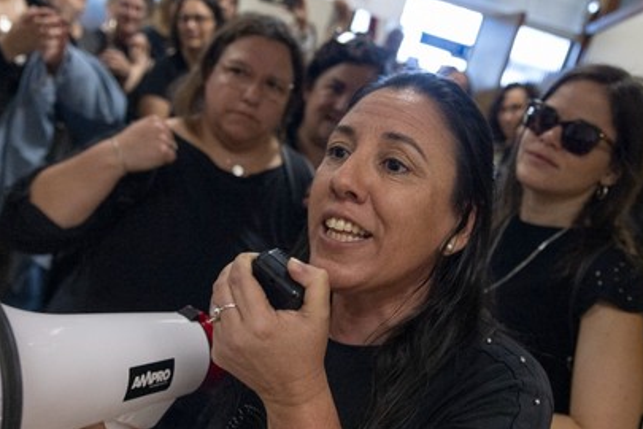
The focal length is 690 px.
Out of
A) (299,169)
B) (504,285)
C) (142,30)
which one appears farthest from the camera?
(142,30)

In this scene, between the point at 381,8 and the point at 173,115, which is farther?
the point at 381,8

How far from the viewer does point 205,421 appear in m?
1.24

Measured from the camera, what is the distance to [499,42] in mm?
4815

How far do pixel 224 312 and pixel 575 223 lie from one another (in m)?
1.03

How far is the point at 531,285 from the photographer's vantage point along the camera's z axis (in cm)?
146

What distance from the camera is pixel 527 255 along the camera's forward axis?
5.08 feet

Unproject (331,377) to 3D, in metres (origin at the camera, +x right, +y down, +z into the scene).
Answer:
(0.01, 0.23, 1.00)

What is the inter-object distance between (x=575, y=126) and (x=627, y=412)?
2.04ft

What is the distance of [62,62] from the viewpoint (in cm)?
233

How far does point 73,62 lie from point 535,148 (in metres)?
1.61

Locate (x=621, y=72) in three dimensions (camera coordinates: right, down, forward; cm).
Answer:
(70, -33, 158)

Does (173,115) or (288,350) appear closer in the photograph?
(288,350)

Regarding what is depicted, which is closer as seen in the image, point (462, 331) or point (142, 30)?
point (462, 331)

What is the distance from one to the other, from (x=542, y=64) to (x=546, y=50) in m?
0.14

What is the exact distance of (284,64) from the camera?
1.78 metres

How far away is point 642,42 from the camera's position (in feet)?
9.50

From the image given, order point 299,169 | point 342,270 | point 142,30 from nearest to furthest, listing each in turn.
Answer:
1. point 342,270
2. point 299,169
3. point 142,30

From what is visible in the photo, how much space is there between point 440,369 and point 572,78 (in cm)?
98

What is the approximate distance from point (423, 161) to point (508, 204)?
31.6 inches

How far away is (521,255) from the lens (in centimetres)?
156

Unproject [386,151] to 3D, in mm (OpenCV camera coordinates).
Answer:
(92, -89, 972)

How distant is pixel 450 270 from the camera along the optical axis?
104 centimetres
